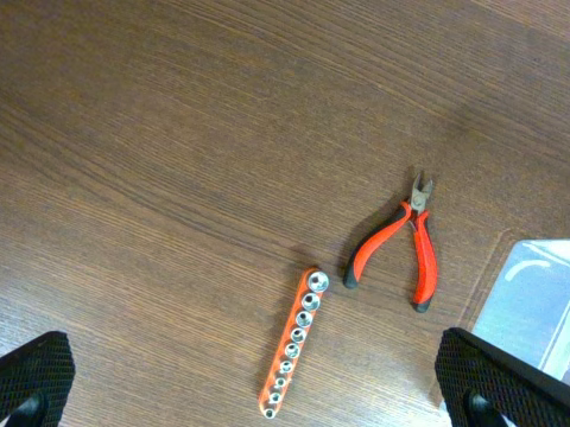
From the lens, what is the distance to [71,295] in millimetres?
296

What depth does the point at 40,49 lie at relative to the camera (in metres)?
0.30

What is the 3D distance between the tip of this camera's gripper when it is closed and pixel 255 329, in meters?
0.23

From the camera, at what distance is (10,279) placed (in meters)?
0.29

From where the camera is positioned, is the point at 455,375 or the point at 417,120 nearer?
the point at 455,375

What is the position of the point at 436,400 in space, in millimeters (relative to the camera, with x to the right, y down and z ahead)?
(125, 155, 327)

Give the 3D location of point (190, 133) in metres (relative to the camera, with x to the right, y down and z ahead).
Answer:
(-0.077, -0.065, 0.310)

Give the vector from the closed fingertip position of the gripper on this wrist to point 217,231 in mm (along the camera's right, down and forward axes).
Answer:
(-47, -19, 215)

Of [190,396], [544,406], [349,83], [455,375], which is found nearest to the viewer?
[544,406]

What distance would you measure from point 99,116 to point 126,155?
0.04m

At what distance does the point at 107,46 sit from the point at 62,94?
0.05m

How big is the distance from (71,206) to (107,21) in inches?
6.09

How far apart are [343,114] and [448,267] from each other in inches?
6.09

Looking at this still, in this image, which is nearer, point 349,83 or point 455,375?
point 455,375

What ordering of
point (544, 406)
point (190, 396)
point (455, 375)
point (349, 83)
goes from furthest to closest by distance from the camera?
point (349, 83) → point (190, 396) → point (455, 375) → point (544, 406)

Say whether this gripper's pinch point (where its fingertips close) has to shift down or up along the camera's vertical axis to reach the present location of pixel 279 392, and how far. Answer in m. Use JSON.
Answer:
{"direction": "down", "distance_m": 0.108}

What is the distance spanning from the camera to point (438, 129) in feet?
1.09

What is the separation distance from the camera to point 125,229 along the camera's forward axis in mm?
302

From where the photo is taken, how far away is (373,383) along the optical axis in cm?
32.1

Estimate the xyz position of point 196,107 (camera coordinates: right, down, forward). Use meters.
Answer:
(-0.073, -0.087, 0.311)

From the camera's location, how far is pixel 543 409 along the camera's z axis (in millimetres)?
65

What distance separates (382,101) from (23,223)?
12.23 inches

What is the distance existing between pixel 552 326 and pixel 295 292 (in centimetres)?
17.2

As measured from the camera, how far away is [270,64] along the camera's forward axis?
0.32 meters

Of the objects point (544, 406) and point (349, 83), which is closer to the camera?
point (544, 406)

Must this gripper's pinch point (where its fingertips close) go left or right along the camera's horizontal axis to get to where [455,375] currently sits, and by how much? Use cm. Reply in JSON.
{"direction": "right", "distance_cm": 4.7}

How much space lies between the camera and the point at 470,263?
333 millimetres
